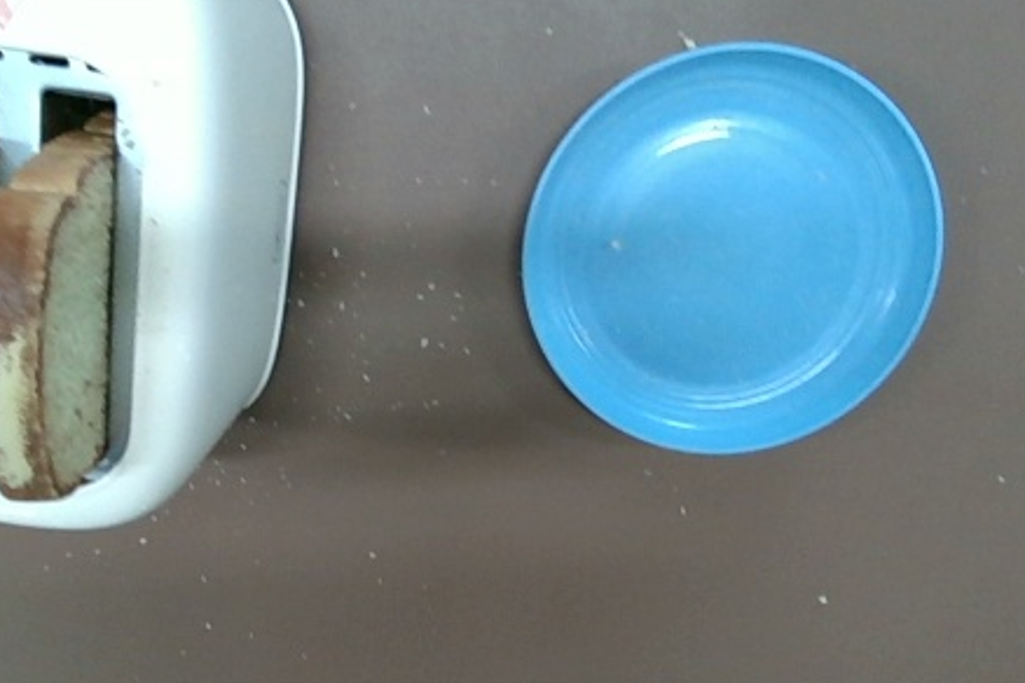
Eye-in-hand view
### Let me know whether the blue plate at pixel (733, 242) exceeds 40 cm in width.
No.

